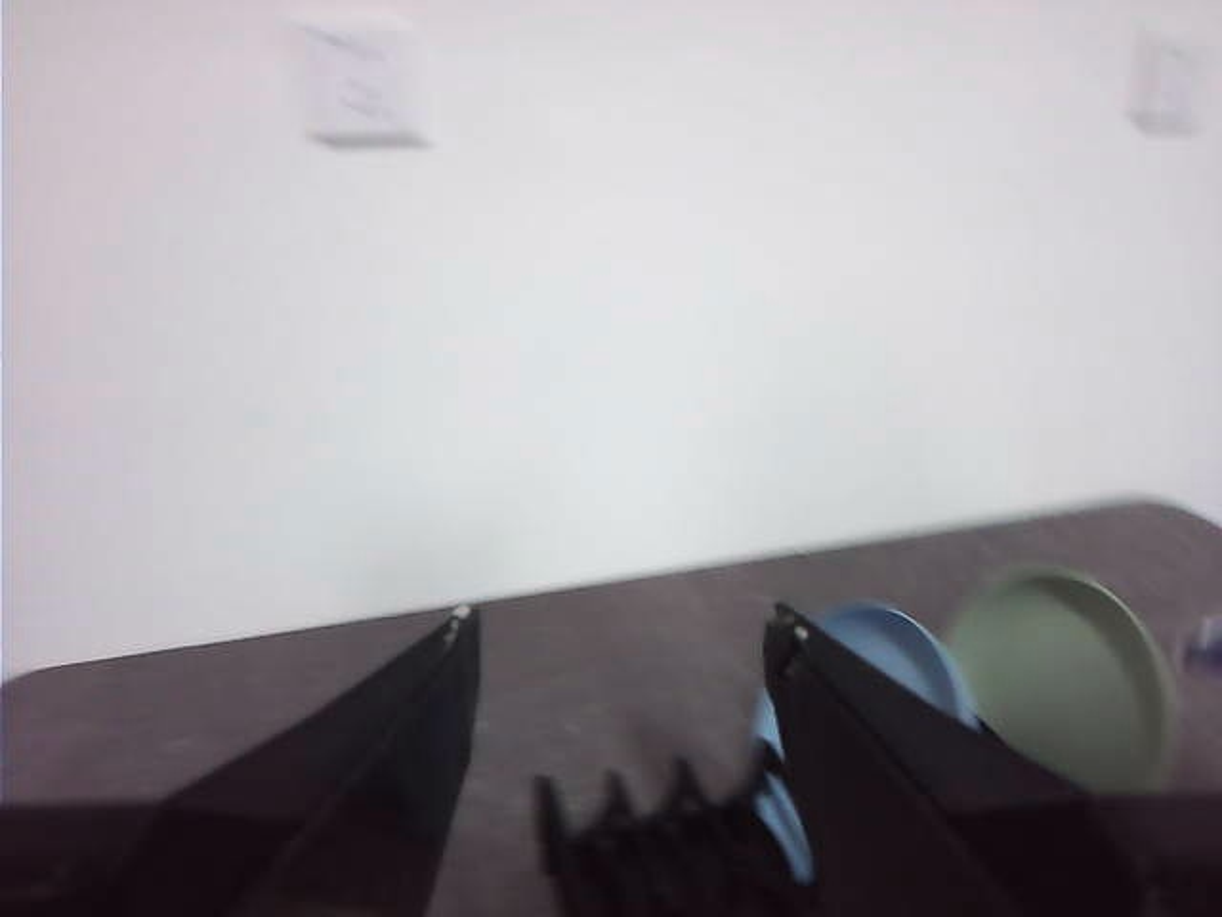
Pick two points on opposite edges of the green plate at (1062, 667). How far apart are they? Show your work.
Physical size ≈ 17.0 cm
Opposite edges: (963, 609), (1173, 735)
Size in the image = √((1173 - 963)² + (735 - 609)²) = 245 px
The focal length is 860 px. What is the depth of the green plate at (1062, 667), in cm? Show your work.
Depth = focal length · physical size / size in the image = 860 · 17.0 / 245 = 59.7 cm
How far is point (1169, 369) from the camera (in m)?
1.101
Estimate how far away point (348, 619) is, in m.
0.908
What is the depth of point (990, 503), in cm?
110.7
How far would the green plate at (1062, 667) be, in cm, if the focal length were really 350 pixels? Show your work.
Depth = focal length · physical size / size in the image = 350 · 17.0 / 245 = 24.3 cm
